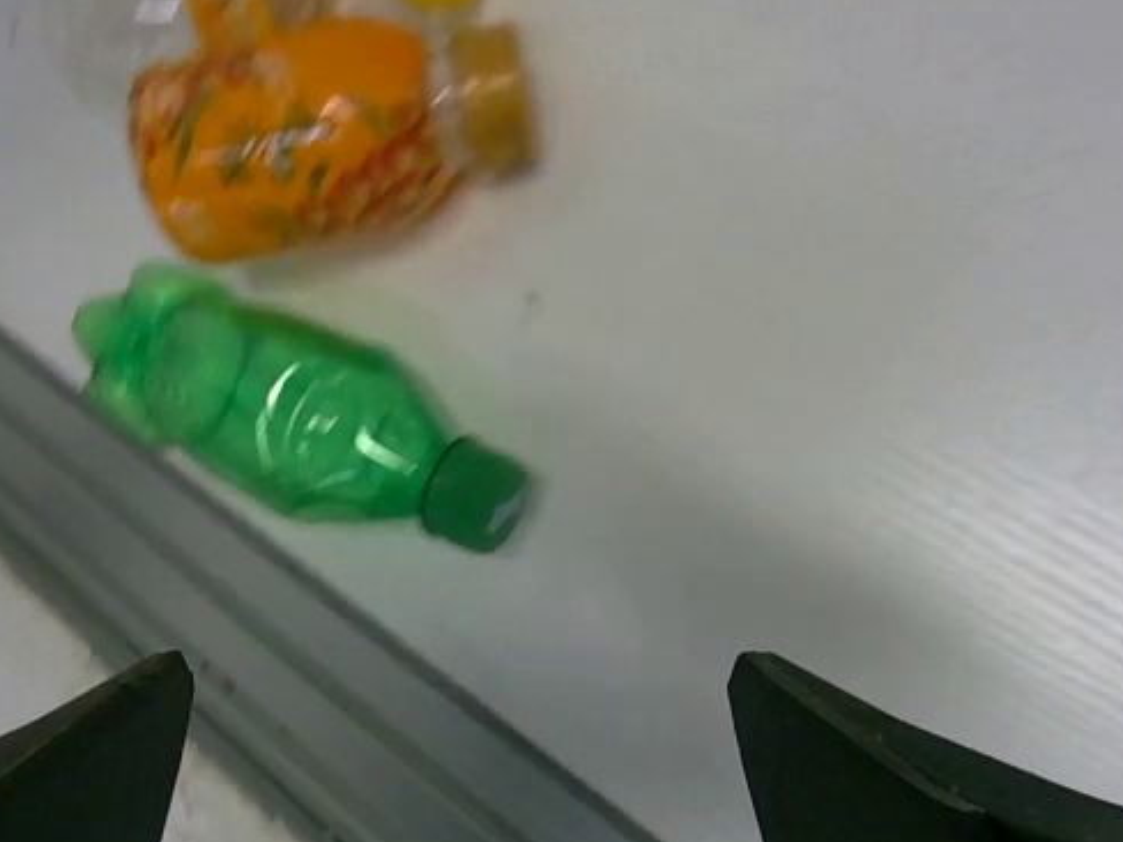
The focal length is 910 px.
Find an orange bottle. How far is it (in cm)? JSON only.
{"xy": [337, 129], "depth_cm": 25.2}
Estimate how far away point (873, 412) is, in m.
0.239
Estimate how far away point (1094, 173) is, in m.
0.220
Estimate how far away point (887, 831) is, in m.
0.094
